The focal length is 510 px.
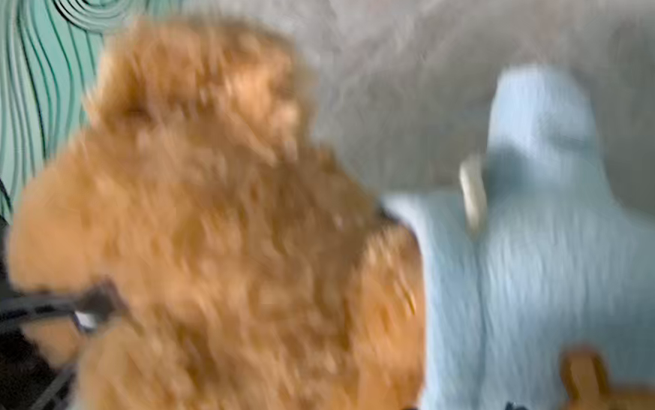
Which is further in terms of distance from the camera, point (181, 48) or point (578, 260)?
point (181, 48)

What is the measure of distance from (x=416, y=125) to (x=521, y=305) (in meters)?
0.200

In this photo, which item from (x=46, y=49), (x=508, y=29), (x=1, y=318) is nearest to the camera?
(x=1, y=318)

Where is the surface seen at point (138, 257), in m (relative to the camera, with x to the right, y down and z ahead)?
(-0.049, 0.013, 0.159)

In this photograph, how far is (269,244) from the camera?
0.491 feet

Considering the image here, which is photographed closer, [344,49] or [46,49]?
[344,49]

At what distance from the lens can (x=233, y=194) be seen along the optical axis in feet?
0.499

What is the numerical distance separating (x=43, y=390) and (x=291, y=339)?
107mm

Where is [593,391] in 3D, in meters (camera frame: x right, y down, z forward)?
(0.060, 0.040, 0.108)

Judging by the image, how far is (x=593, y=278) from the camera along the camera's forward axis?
0.111 m

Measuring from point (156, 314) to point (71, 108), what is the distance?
2.080 ft

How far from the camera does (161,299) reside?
0.161 metres

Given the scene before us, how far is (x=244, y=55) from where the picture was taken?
154 millimetres

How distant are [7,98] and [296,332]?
66.0 cm

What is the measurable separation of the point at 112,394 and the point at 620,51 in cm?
22.4

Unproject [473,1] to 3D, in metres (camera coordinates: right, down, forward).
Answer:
(0.088, -0.115, 0.287)

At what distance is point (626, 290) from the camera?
10.9cm

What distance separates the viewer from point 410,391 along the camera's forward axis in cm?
13.6

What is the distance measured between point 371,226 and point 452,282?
0.035 m

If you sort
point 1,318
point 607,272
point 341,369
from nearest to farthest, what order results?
point 607,272, point 341,369, point 1,318

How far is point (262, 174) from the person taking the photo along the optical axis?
0.153 meters

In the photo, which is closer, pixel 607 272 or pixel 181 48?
pixel 607 272

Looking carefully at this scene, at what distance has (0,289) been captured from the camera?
191 mm
